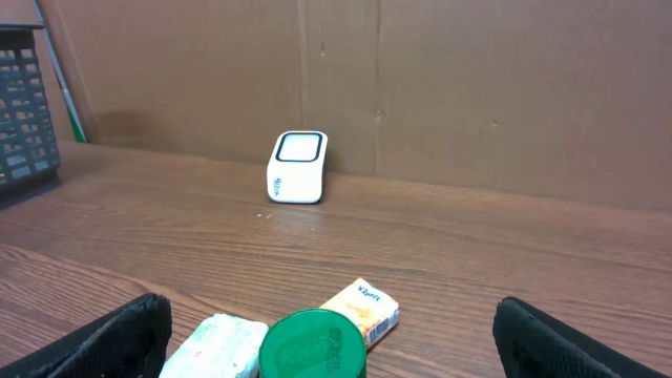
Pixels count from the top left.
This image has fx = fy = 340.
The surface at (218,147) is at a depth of 77.6 cm.
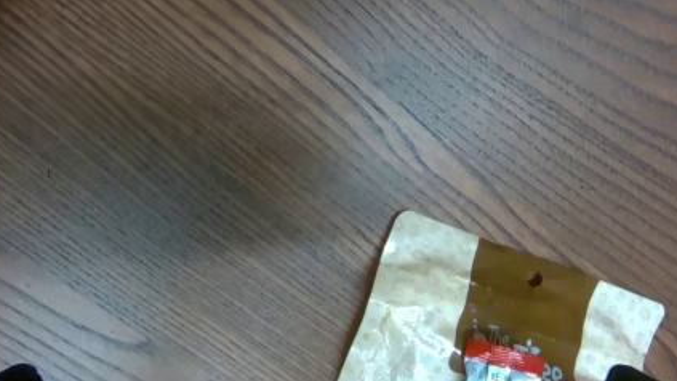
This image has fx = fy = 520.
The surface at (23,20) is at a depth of 20.9 cm.
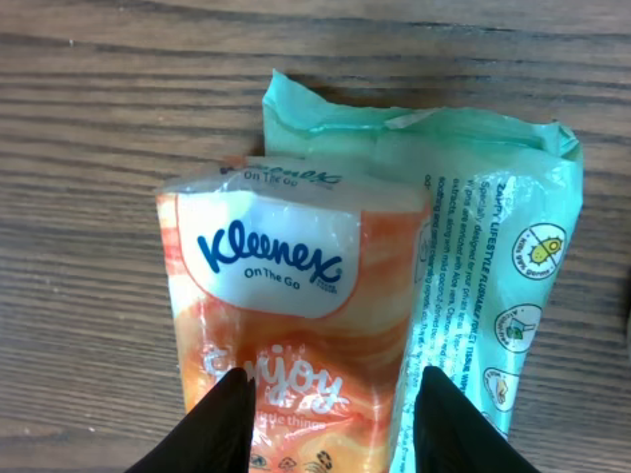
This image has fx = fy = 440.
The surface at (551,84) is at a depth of 10.8 cm.
